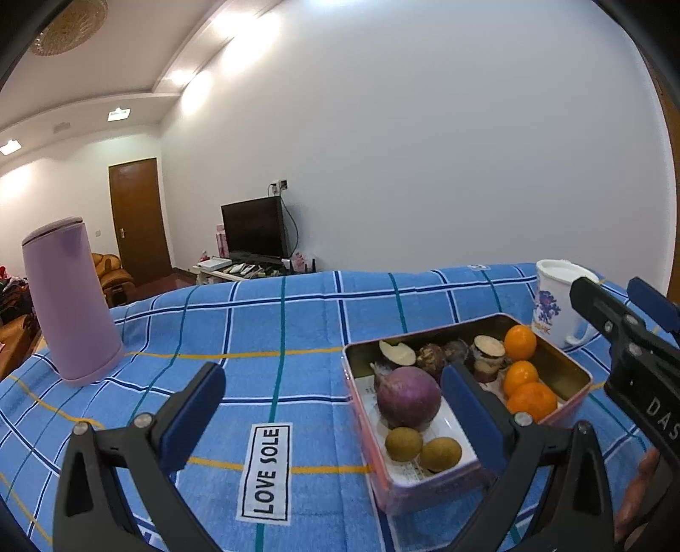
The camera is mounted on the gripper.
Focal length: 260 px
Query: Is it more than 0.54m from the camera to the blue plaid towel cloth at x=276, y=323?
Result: Nope
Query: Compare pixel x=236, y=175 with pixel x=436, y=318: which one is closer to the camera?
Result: Pixel x=436, y=318
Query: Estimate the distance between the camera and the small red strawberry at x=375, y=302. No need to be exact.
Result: I can't answer that: there isn't a small red strawberry in the photo.
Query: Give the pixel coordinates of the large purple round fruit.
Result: x=408, y=397
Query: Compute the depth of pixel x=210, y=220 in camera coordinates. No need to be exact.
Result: Approx. 2.60m
